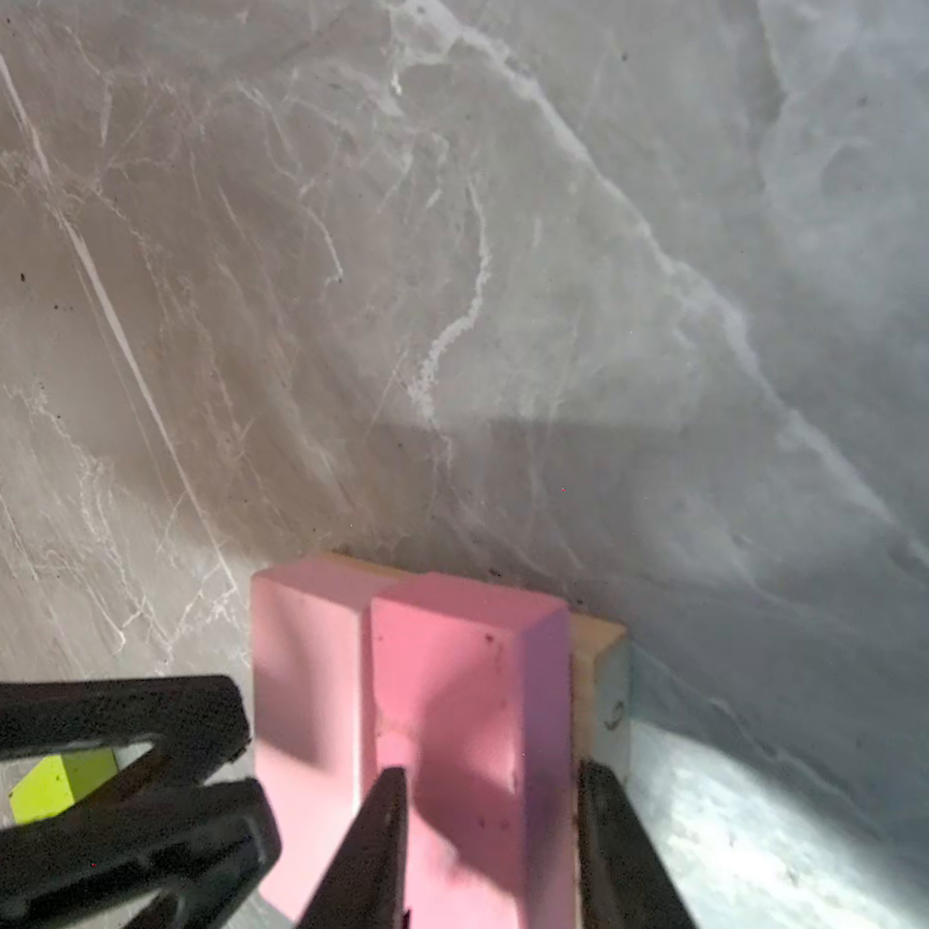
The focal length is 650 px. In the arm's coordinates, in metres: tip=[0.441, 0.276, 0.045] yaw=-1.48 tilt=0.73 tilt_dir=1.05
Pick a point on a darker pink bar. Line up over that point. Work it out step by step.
Darker pink bar: at (460, 670)
Where the gripper would land: (486, 801)
Error right in the image ≈ -0.003 m
Error up in the image ≈ 0.018 m
Image right, in the arm's axes = (cos(yaw), sin(yaw)) = (cos(-1.48), sin(-1.48)) = (0.091, -0.996)
Image up, in the arm's axes = (-sin(yaw), cos(yaw)) = (0.996, 0.091)
Move = error right × image right + error up × image up = -0.003 × (0.091, -0.996) + 0.018 × (0.996, 0.091) = (0.018, 0.005) m
New position = tip + move = (0.441, 0.276) + (0.018, 0.005) = (0.459, 0.281) m
Distance to move = √(0.018² + 0.005²) = 0.019 m
Lined up already (within 0.02 m)? 0.019 < 0.02, so yes
